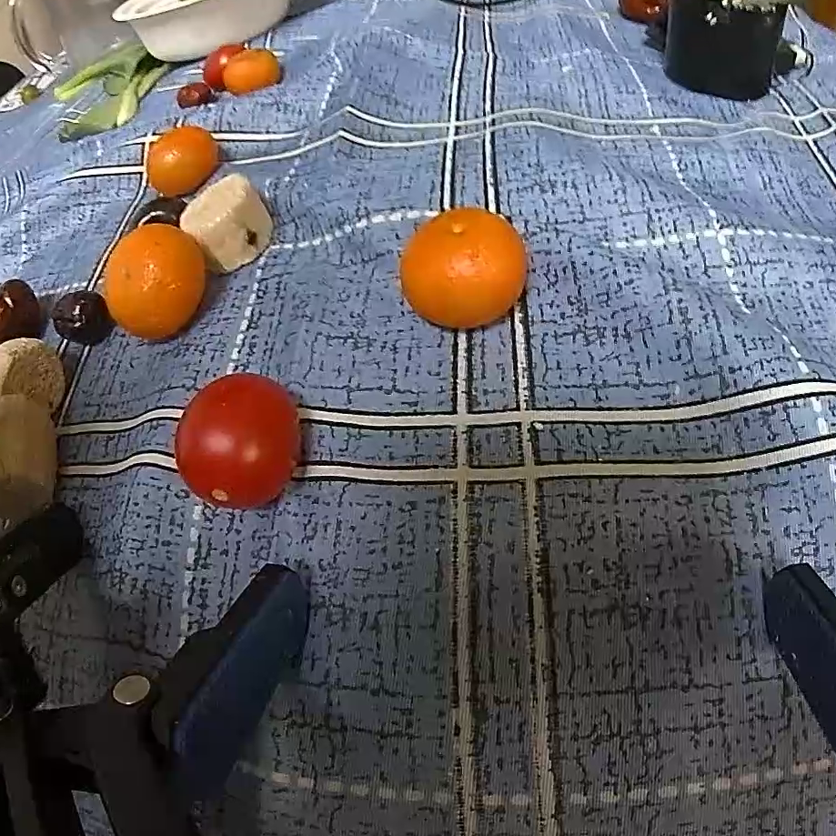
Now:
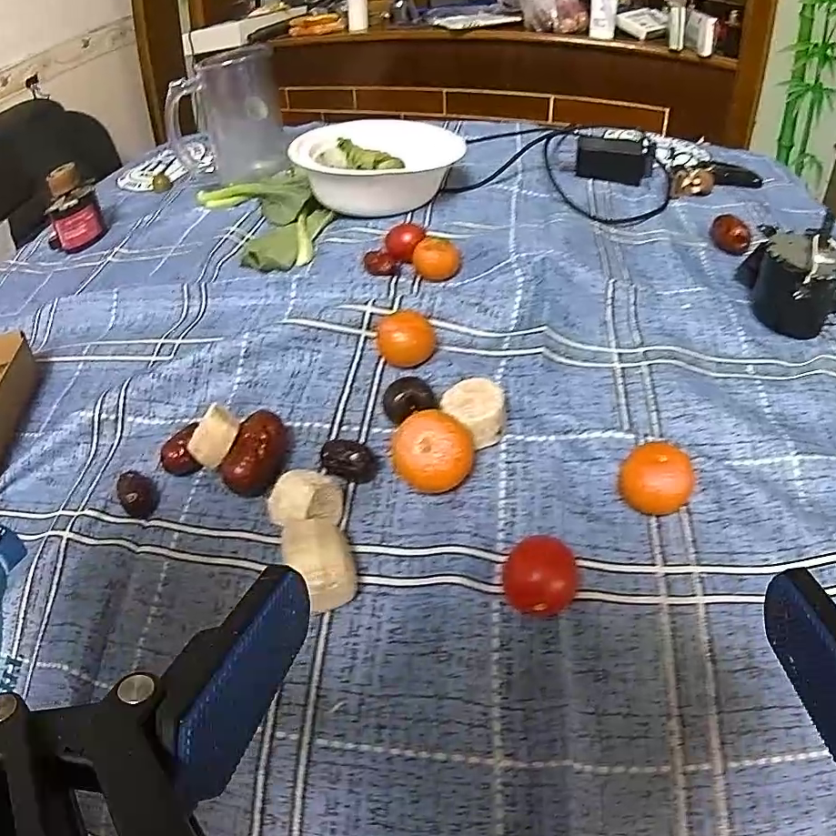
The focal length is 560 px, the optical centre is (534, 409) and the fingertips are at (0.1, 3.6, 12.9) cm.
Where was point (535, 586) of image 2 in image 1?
[217, 457]
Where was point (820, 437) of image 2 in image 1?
[769, 210]
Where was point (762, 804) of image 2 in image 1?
out of view
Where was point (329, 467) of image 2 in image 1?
[58, 329]
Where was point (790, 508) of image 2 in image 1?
[707, 303]
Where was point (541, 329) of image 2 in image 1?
[344, 110]
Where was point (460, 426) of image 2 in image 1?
[187, 239]
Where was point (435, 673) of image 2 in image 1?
[107, 603]
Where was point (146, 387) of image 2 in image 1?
out of view
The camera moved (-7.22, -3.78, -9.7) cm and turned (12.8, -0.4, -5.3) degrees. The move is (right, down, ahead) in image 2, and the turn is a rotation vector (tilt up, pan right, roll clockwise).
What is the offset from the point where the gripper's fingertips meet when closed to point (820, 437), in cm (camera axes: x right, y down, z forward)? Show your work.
Match in image 1: (769, 210)
Lens distortion: too large to triangulate
Depth by eye ≈ 28.9 cm
Right of the camera ≈ 16.3 cm
Down from the camera ≈ 1.6 cm
Offset = (right, down, depth) - fingertips = (16.3, 1.6, 28.9) - (0.1, 3.6, 12.9) = (16.2, -2.0, 16.0) cm
Is that point where the fingertips would close? no
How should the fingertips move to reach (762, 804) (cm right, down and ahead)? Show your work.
Match in image 1: out of view, so can't triangulate
Depth by eye ≈ 15.4 cm
Right of the camera ≈ 8.3 cm
Down from the camera ≈ 14.4 cm
Offset = (right, down, depth) - fingertips = (8.3, 14.4, 15.4) - (0.1, 3.6, 12.9) = (8.2, 10.8, 2.5) cm
Is that point where the fingertips would close? no
